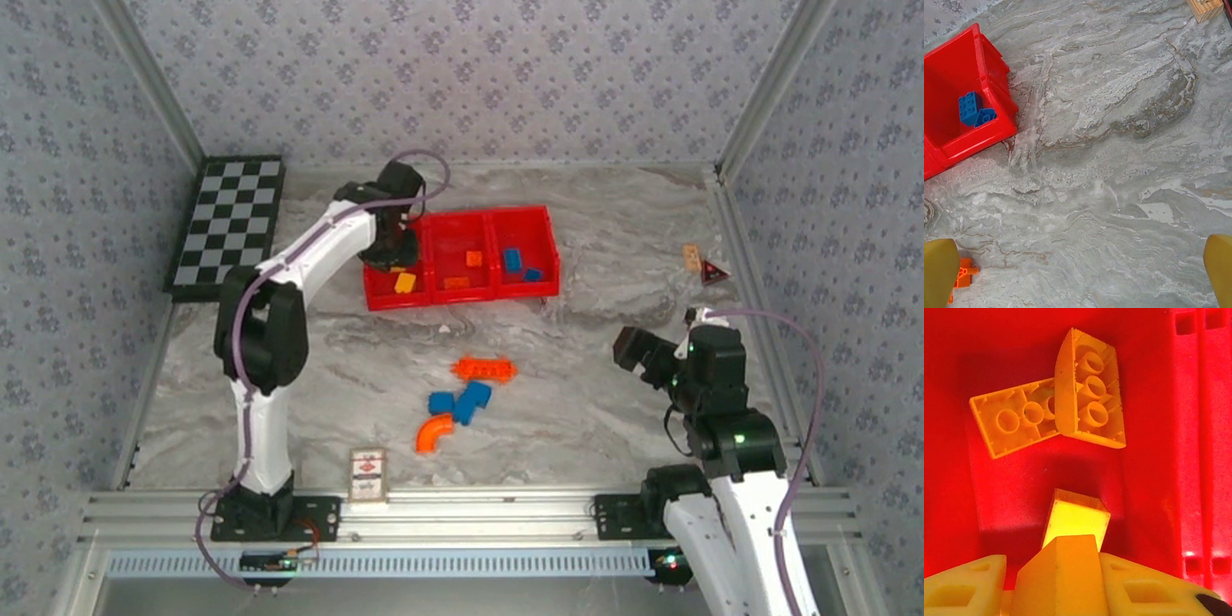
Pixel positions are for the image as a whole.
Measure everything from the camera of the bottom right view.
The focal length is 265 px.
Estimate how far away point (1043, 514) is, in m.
0.176
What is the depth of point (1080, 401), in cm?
13.4
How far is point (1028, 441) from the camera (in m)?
0.141
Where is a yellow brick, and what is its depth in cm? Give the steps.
Pixel: (1076, 518)
Edge pixels: (1049, 518), (1106, 531)
Apparent size = √((1106 - 1049)² + (531 - 518)²) = 58 px
Physical size ≈ 3.2 cm
Depth = focal length × physical size / apparent size = 265 × 3.2 / 58 = 14.6 cm
